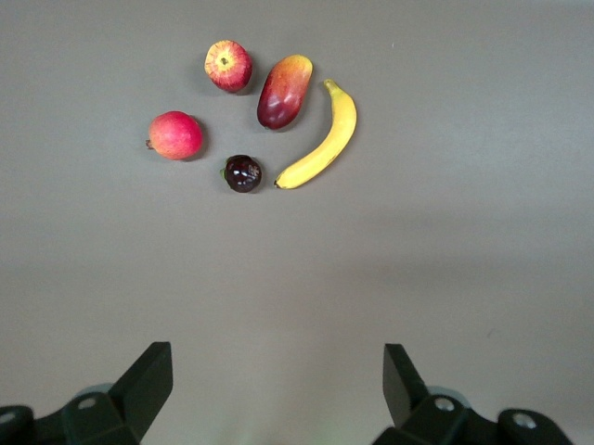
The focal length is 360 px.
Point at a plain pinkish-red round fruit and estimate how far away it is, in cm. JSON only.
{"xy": [174, 132], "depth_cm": 54.5}
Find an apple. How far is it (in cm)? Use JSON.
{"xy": [227, 64], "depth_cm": 53.0}
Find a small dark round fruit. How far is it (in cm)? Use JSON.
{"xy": [242, 171], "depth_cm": 56.7}
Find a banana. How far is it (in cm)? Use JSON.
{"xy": [312, 164], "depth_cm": 57.5}
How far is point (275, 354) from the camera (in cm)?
66.5
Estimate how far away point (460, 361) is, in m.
0.66
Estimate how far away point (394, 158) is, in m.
0.60
